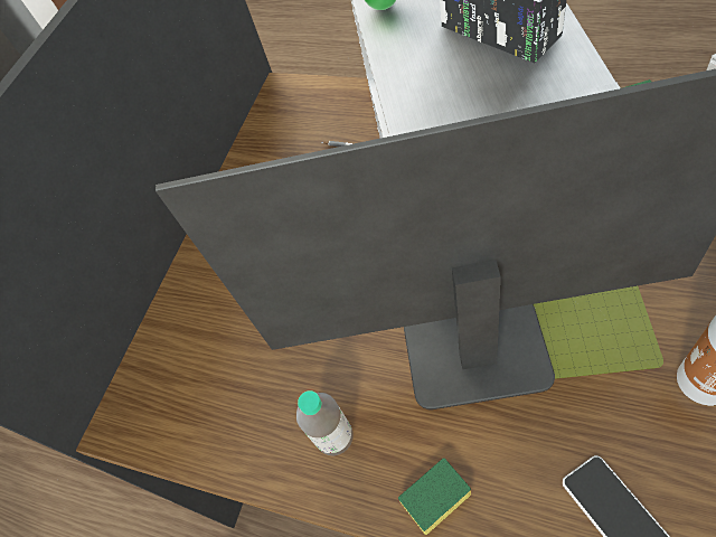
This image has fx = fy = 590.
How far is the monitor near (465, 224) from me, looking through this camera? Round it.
66 cm

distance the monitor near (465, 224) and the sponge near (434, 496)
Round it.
40 cm

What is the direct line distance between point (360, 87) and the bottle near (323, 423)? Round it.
83 cm

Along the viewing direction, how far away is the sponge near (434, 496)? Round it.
83 cm

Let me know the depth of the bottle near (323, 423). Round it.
82 cm

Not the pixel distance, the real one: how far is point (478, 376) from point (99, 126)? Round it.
72 cm

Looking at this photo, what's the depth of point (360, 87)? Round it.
136 cm

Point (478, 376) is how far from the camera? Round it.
93 cm

